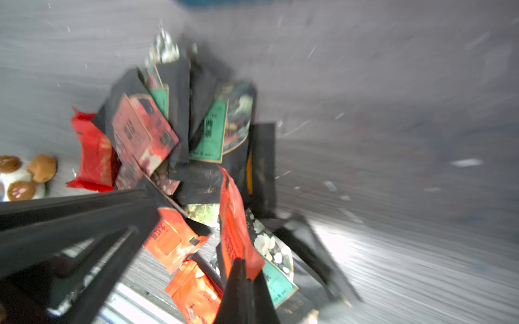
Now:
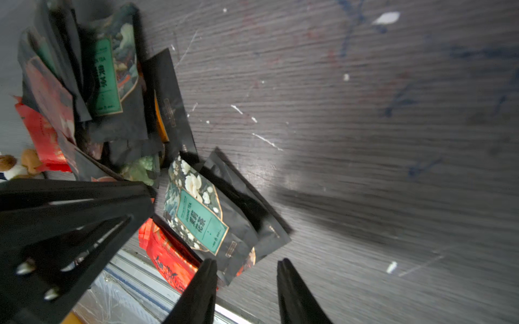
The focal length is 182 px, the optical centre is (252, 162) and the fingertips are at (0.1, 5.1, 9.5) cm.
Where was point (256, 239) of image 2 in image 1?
[325, 302]
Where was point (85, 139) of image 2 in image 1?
[158, 173]
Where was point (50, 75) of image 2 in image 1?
[160, 116]
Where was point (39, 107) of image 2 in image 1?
[111, 130]
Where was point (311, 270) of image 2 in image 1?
out of view
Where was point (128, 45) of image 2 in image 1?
[243, 112]
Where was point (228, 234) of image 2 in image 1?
[295, 293]
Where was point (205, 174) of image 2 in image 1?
[281, 235]
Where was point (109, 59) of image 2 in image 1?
[221, 117]
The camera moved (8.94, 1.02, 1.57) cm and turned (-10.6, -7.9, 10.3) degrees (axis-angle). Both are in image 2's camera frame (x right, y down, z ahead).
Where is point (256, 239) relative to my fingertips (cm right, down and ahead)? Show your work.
In image 1: (325, 302)
Lens distortion: small
Corrected for the turn = (325, 302) rotated by (10.6, 7.9, -10.3) degrees = (367, 246)
Parallax in x = 367 − 256 = 111 px
Pixels from centre = 367 − 252 = 115 px
Depth = (focal length × move right − pixels from centre × move ahead) ÷ parallax = (182 × 8.94 − 115 × 1.57) ÷ 111 = (1627.08 − 180.55) ÷ 111 = 1446.53 ÷ 111 = 13.0 cm
Right of the camera ≈ 0.3 cm
Down from the camera ≈ 5.2 cm
From the fingertips = (right, down, depth) − fingertips = (0.3, 5.2, 13.0) − (0.1, 5.1, 9.5) = (0.2, 0.1, 3.5) cm
Would closing now pinch that exact spot? no
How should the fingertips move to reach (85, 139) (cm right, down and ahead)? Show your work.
In image 1: (158, 173)
Lens distortion: small
Corrected for the turn = (158, 173) rotated by (10.6, 7.9, -10.3) degrees = (188, 153)
Parallax in x = 188 − 85 = 103 px
Pixels from centre = 188 − 252 = -64 px
Depth = (focal length × move right − pixels from centre × move ahead) ÷ parallax = (182 × 8.94 − (-64) × 1.57) ÷ 103 = (1627.08 − (-100.48)) ÷ 103 = 1727.56 ÷ 103 = 16.8 cm
Right of the camera = (x − centre x) × depth ÷ focal length = (85 − 252) × 16.8 ÷ 182 = -15.4 cm
Down from the camera = (y − centre y) × depth ÷ focal length = (139 − 162) × 16.8 ÷ 182 = -2.1 cm
From the fingertips = (right, down, depth) − fingertips = (-15.4, -2.1, 16.8) − (0.1, 5.1, 9.5) = (-15.5, -7.2, 7.3) cm
Would closing now pinch that exact spot? no
